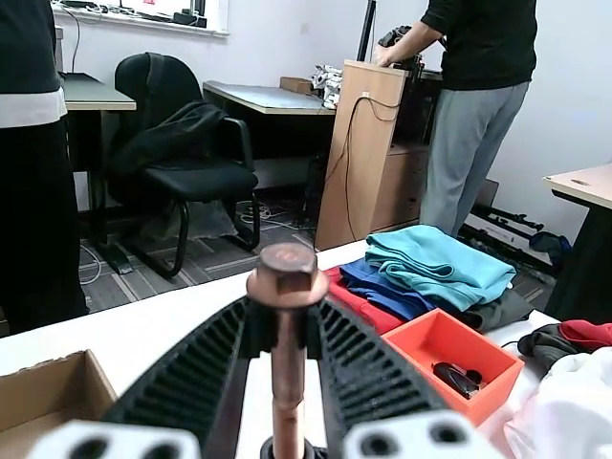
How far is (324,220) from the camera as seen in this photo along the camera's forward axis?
7.028 ft

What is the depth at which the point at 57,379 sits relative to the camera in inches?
13.60

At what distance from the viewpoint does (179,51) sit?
6.700 feet

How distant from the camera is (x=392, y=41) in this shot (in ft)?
5.83

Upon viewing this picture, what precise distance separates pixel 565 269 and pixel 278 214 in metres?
1.50

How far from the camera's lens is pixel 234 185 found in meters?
1.79

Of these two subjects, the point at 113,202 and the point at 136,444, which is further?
the point at 113,202

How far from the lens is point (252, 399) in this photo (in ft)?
1.30

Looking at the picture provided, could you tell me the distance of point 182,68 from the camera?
194.8 cm

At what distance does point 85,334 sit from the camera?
0.45m

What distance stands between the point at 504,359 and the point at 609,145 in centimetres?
209.4

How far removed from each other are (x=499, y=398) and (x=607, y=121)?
7.025 feet

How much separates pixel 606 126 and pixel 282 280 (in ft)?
8.02

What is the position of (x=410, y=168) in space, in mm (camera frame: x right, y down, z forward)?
(463, -266, 1923)

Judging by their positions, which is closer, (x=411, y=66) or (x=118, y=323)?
(x=118, y=323)

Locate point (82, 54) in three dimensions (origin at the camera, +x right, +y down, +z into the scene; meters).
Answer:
(-0.944, -0.731, 1.825)

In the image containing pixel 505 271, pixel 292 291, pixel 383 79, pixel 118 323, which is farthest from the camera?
pixel 383 79

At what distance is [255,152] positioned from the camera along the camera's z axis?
89.86 inches

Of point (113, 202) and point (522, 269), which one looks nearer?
point (113, 202)

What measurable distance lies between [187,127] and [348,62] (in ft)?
2.40

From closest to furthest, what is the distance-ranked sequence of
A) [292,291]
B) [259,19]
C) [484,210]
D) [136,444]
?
[136,444]
[292,291]
[259,19]
[484,210]

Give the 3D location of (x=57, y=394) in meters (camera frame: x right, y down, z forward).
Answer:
(-0.201, 0.134, 0.350)

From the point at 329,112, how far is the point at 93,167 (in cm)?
103.3
